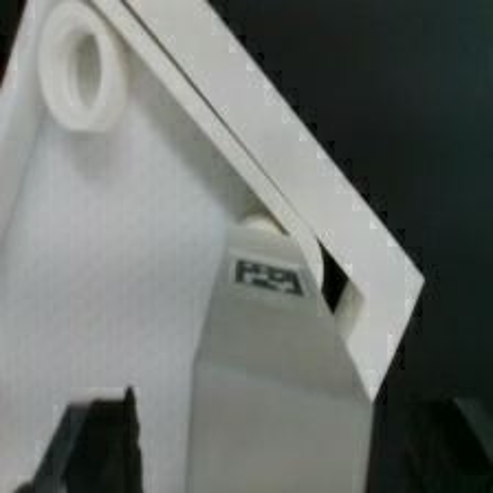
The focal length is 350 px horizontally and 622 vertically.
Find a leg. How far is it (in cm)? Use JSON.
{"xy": [265, 386], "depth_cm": 5.9}
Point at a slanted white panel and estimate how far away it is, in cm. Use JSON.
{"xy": [89, 243], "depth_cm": 19.1}
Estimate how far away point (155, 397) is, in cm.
19.8
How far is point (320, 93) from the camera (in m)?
0.184
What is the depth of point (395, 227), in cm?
18.9
